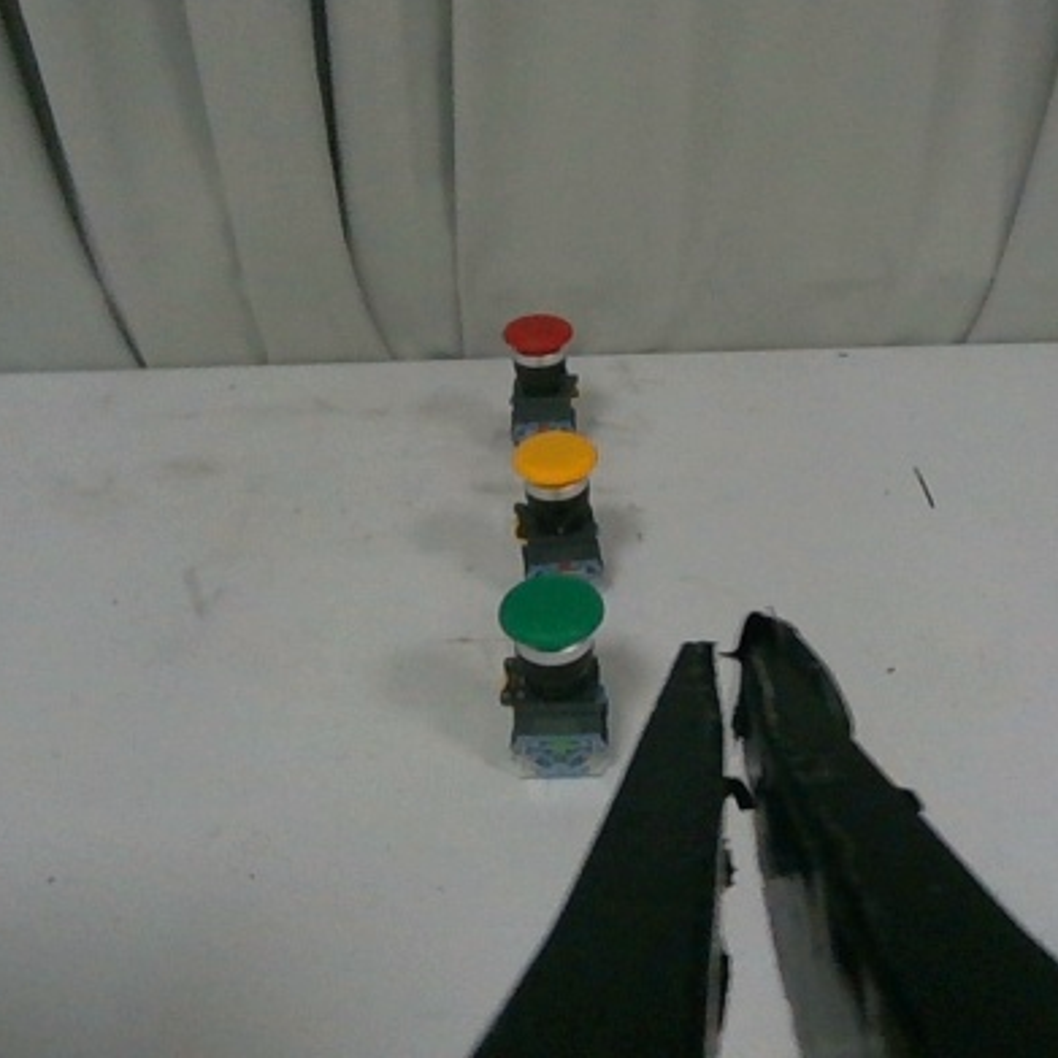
A scan reads the image's pixels row by row starting from the top. Which does it reach first, the red-capped button @ (534, 334) or the green-capped button @ (547, 612)?
(a) the red-capped button (b) the green-capped button
Answer: (a)
Does the green-capped button @ (547, 612) fail to be farther from the camera than the red-capped button @ (534, 334)?
(a) no (b) yes
Answer: (b)
If the camera faces along -z, as in OpenGL, which would have the smaller z coordinate, the red-capped button @ (534, 334) or the green-capped button @ (547, 612)?
(a) the red-capped button (b) the green-capped button
Answer: (a)
